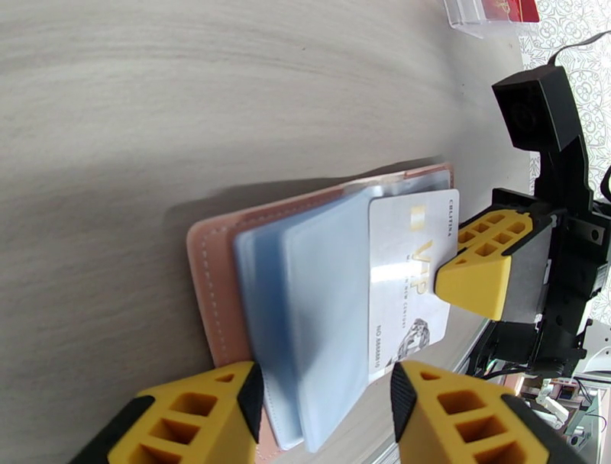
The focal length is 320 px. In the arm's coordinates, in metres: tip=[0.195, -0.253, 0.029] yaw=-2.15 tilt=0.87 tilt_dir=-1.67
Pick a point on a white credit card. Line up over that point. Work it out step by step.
White credit card: at (412, 227)
Where the gripper would land: (302, 373)
Offset right in the picture ≈ 0.059 m
Offset up in the picture ≈ 0.043 m
Picture right, in the arm's axes = (cos(yaw), sin(yaw)) = (cos(-2.15), sin(-2.15)) = (-0.547, -0.837)
Picture up, in the arm's axes = (-sin(yaw), cos(yaw)) = (0.837, -0.547)
Move = offset right * picture right + offset up * picture up = 0.059 * (-0.547, -0.837) + 0.043 * (0.837, -0.547) = (0.004, -0.073) m
New position = tip + move = (0.195, -0.253) + (0.004, -0.073) = (0.199, -0.326) m
Length of the move = sqrt(0.004^2 + (-0.073)^2) = 0.073 m
Lined up to begin with (within 0.02 m)? 0.073 >= 0.02, so no
